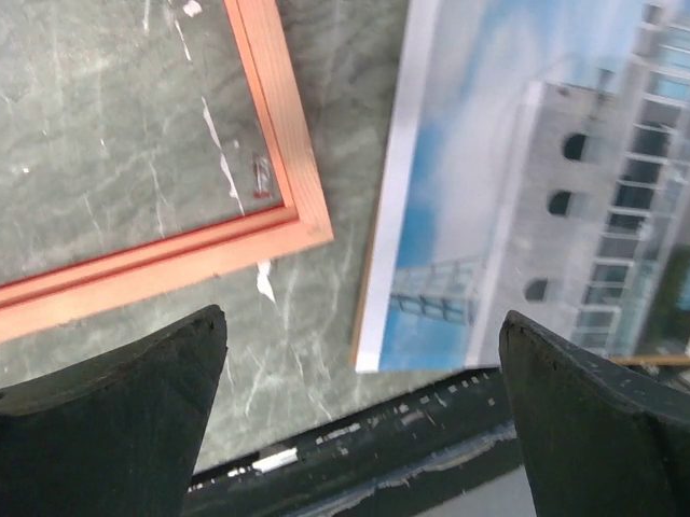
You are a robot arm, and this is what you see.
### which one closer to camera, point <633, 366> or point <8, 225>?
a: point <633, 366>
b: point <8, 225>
b

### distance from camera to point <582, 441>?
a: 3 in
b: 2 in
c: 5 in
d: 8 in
a

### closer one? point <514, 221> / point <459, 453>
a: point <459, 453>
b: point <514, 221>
b

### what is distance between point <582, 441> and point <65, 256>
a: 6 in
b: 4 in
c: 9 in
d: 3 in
c

